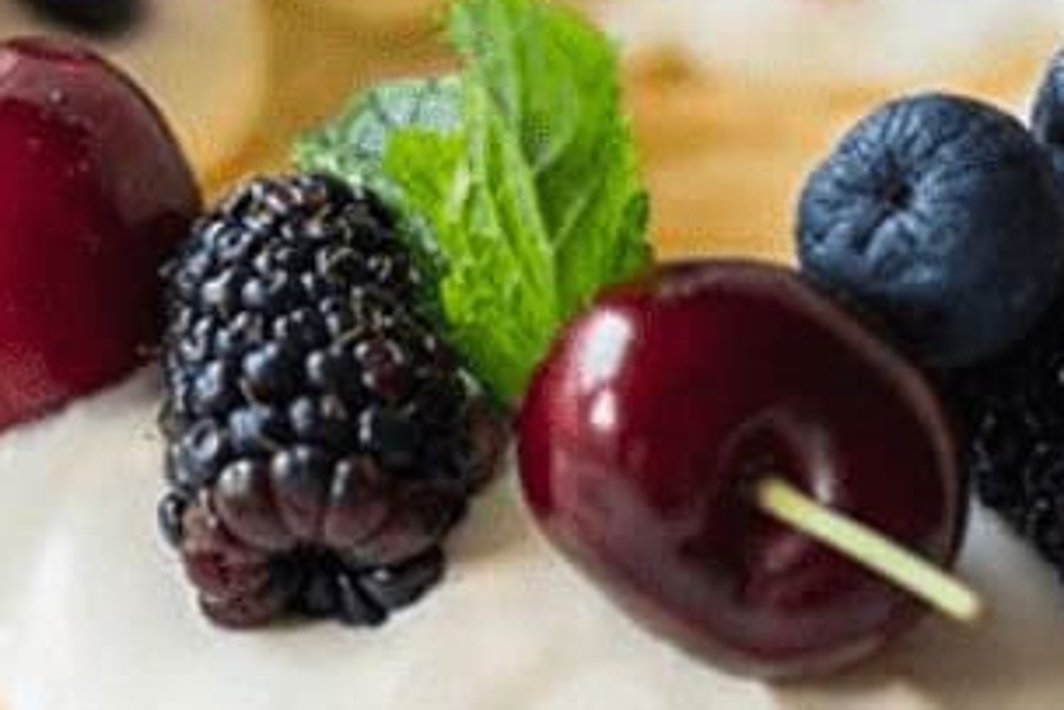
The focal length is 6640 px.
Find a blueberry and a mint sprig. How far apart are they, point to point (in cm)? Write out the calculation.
Blueberry: pixel (936, 229), depth ≈ 40.1 cm
Mint sprig: pixel (505, 173), depth ≈ 41.2 cm
Offset across the image ≈ 2.6 cm
Depth offset = 41.2 − 40.1 = 1.1 cm
Straight-line distance = √(offset across the image² + depth offset²) = √(2.6² + 1.1²) = 2.8 cm
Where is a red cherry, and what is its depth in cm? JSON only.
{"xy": [705, 449], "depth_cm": 39.1}
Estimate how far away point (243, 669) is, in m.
0.41
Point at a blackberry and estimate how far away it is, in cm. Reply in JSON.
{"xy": [309, 410], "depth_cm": 40.0}
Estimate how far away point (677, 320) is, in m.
0.39
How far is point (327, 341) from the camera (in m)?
0.40
